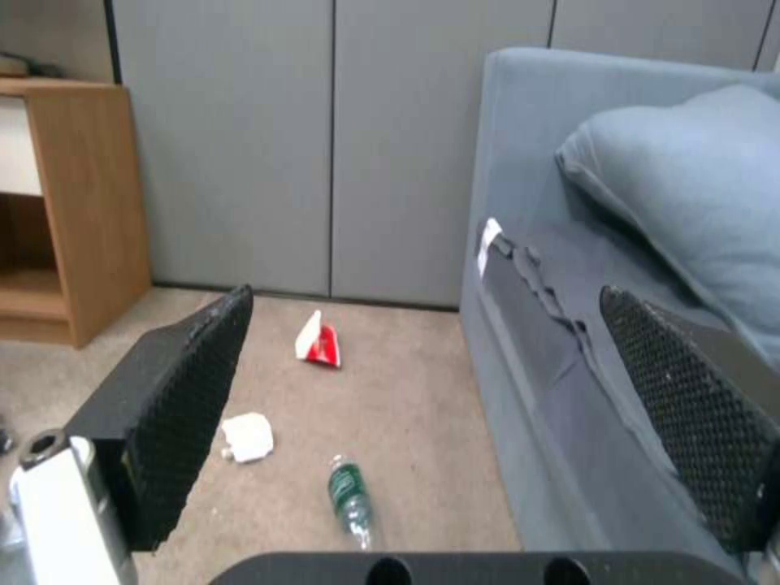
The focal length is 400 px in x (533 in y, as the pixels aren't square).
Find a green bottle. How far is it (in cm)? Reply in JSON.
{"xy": [350, 497], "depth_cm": 59.8}
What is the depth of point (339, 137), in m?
1.11
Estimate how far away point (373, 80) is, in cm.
105.8
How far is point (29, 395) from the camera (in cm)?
81.3
